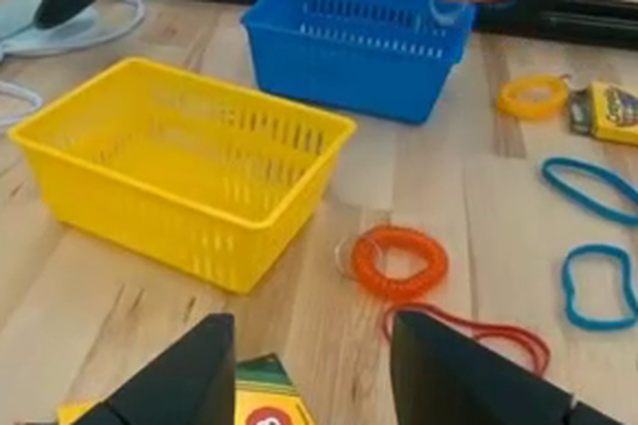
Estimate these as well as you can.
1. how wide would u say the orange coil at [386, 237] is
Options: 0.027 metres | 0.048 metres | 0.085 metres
0.048 metres
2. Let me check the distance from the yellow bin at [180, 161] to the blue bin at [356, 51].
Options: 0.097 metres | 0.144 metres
0.144 metres
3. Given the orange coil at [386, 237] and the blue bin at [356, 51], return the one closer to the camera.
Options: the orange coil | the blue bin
the orange coil
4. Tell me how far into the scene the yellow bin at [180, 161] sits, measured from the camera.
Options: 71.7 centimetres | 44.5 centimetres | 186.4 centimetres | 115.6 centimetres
44.5 centimetres
